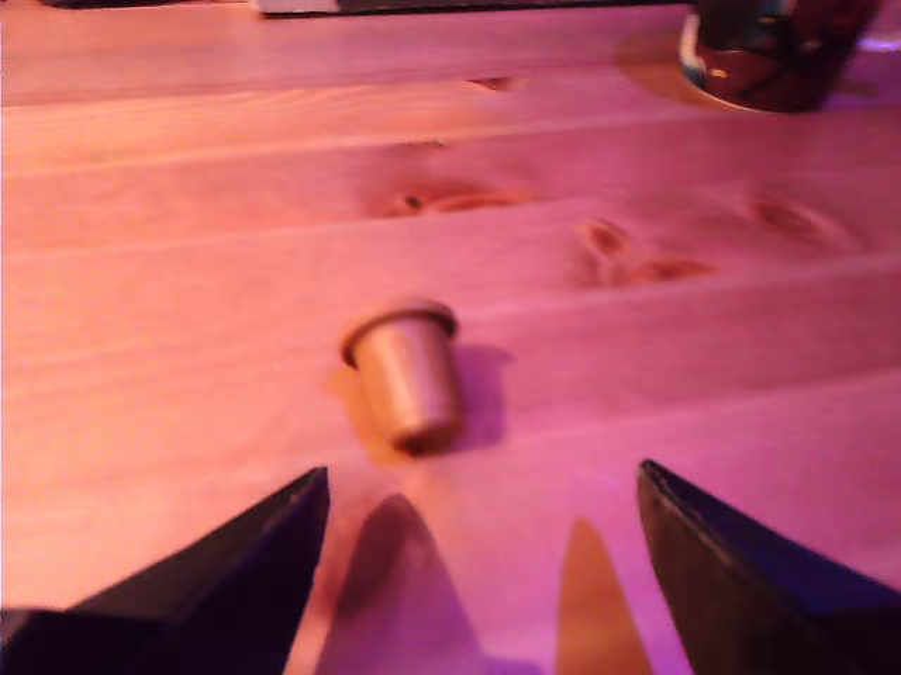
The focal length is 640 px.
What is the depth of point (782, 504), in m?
0.154
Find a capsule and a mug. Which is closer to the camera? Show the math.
Capsule: at (404, 373), depth ≈ 14.7 cm
Mug: at (767, 55), depth ≈ 26.0 cm
Compare the depths: 14.7 < 26.0
Answer: capsule
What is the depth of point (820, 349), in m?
0.188
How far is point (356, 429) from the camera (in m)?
0.162
